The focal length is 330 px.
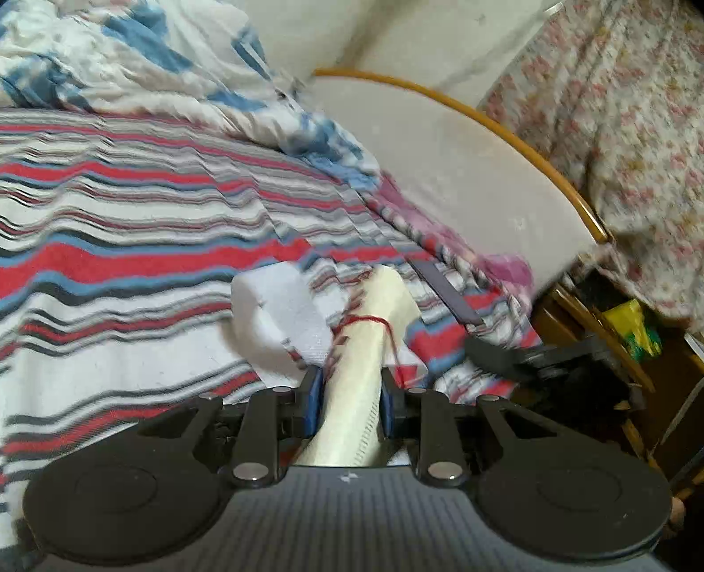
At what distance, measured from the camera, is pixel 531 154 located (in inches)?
38.31

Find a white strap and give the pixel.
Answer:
(285, 321)

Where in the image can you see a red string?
(372,318)

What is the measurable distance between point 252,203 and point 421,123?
3.366ft

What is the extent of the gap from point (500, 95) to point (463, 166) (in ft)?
1.256

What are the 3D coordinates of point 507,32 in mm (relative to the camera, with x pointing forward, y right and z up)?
(992, 666, 1088)

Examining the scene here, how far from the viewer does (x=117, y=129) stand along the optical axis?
14.68 inches

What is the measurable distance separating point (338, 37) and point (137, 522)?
5.977 ft

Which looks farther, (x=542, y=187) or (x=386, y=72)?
(x=386, y=72)

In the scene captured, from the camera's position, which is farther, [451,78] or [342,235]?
[451,78]

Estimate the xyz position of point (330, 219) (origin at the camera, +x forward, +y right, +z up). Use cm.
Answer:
(50.7, -3.2, 10.2)

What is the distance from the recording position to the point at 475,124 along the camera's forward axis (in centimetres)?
107.3

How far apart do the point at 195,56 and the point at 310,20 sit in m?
0.912

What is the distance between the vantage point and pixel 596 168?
33.73 inches

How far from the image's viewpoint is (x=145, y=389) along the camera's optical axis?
12.0cm

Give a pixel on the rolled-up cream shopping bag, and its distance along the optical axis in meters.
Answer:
(366, 366), 0.127 meters

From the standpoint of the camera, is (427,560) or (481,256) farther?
(481,256)

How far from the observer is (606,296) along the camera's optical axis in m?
0.811

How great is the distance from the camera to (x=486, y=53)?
3.489 ft

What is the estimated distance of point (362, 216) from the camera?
633 mm
